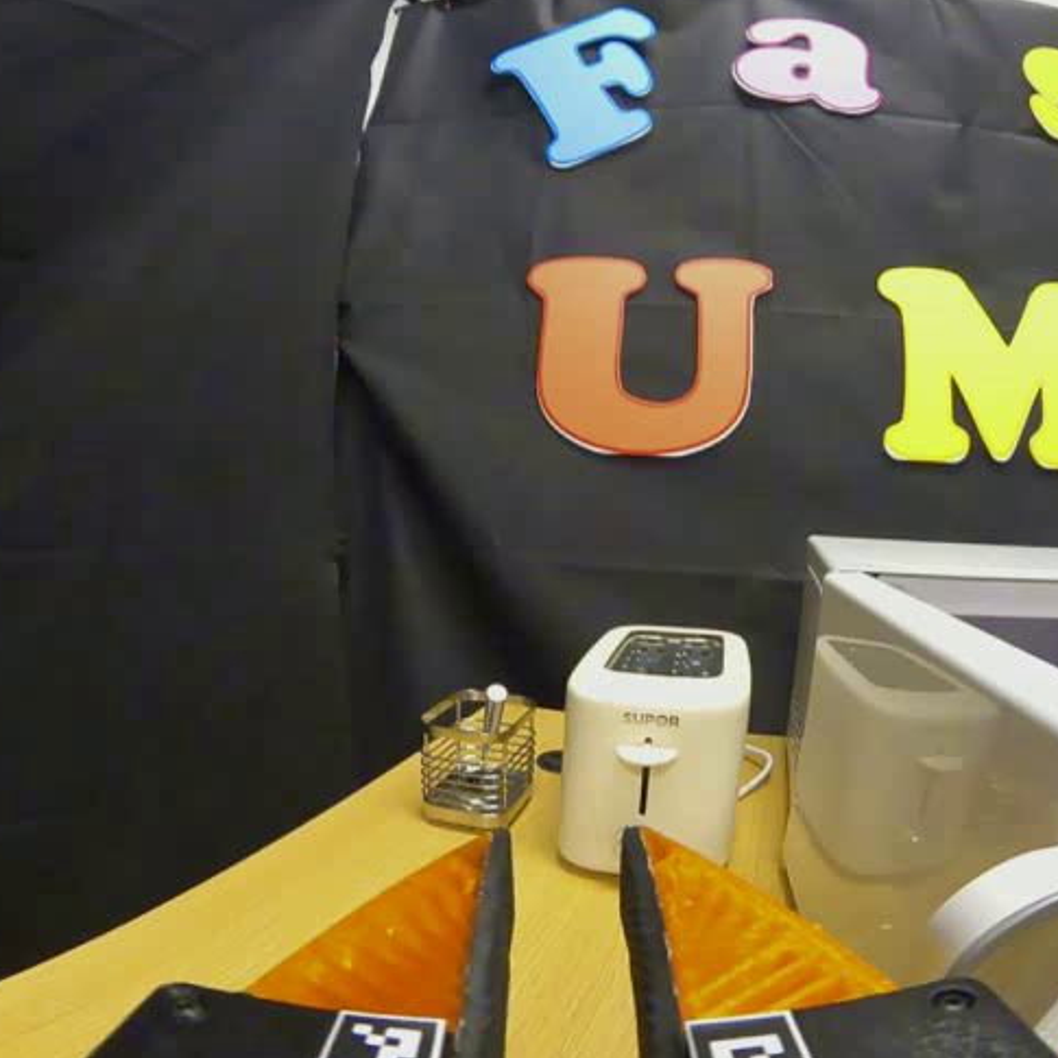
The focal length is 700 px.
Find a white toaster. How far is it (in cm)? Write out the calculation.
Position in the image: (657, 688)
Edge pixels: (563, 742), (743, 758)
Apparent size = sqrt((743 - 563)^2 + (758 - 742)^2) = 181 px
Actual size: about 11.1 cm
Distance = focal length * actual size / apparent size = 700 * 11.1 / 181 = 42.9 cm
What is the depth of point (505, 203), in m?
0.86
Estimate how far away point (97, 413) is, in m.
0.59
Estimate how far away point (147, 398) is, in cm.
63.8
